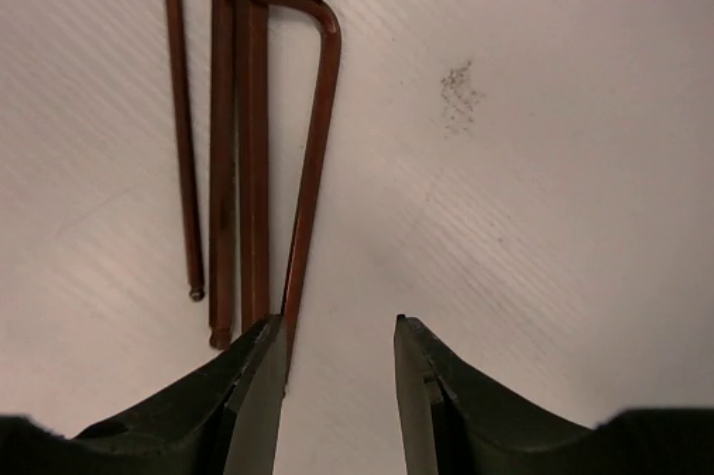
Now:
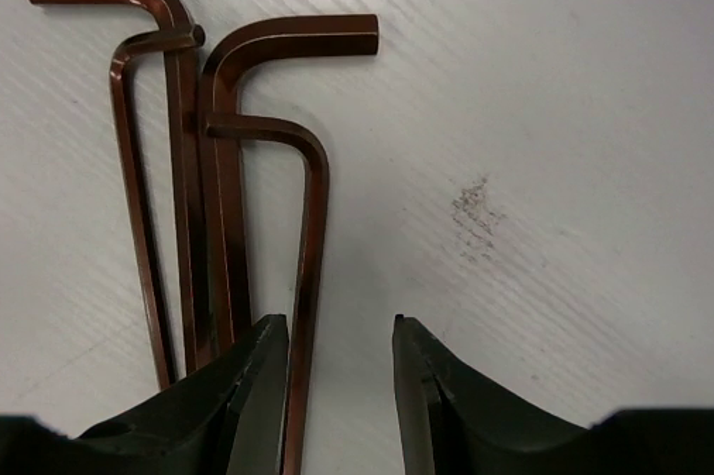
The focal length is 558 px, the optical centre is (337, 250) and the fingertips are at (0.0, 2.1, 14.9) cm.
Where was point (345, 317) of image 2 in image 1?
[346, 174]
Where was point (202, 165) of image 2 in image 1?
[237, 28]
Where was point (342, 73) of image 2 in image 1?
out of view
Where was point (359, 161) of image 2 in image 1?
[366, 36]
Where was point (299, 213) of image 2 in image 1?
[314, 74]
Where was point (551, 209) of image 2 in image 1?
[523, 93]
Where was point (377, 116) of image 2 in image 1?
out of view
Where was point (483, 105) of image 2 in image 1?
out of view
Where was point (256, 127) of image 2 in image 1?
out of view
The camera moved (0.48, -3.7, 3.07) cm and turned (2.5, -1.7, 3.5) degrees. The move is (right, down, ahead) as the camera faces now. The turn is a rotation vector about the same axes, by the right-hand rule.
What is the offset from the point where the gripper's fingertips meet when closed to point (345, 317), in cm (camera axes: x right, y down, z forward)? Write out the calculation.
In image 1: (346, 174)
Lens distortion: small
Corrected for the turn = (346, 174) rotated by (-2.5, 1.7, -3.5) degrees = (359, 198)
Parallax in y = 198 − 317 = -119 px
Pixels from centre = 198 − 250 = -52 px
Depth = (focal length × move down − pixels from centre × move ahead) / parallax = (558 × (-3.7) − (-52) × 3.07) / (-119) = (-2064.6 − (-159.64)) / (-119) = -1904.96 / (-119) = 16.0 cm
Right of the camera = (x − centre x) × depth / focal length = (345 − 337) × 16.0 / 558 = 0.2 cm
Down from the camera = (y − centre y) × depth / focal length = (317 − 250) × 16.0 / 558 = 1.9 cm
From the fingertips = (right, down, depth) − fingertips = (0.2, 1.9, 16.0) − (0.0, 2.1, 14.9) = (0.2, -0.2, 1.1) cm
Would the fingertips close on that exact spot? maybe
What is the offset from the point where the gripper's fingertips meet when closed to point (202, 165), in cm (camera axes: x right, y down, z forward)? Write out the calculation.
In image 1: (237, 28)
Lens distortion: small
Corrected for the turn = (237, 28) rotated by (-2.5, 1.7, -3.5) degrees = (243, 63)
Parallax in y = 63 − 165 = -102 px
Pixels from centre = 63 − 250 = -187 px
Depth = (focal length × move down − pixels from centre × move ahead) / parallax = (558 × (-3.7) − (-187) × 3.07) / (-102) = (-2064.6 − (-574.09)) / (-102) = -1490.51 / (-102) = 14.6 cm
Right of the camera = (x − centre x) × depth / focal length = (202 − 337) × 14.6 / 558 = -3.5 cm
Down from the camera = (y − centre y) × depth / focal length = (165 − 250) × 14.6 / 558 = -2.2 cm
From the fingertips = (right, down, depth) − fingertips = (-3.5, -2.2, 14.6) − (0.0, 2.1, 14.9) = (-3.5, -4.3, -0.3) cm
Would the fingertips close on that exact spot? no
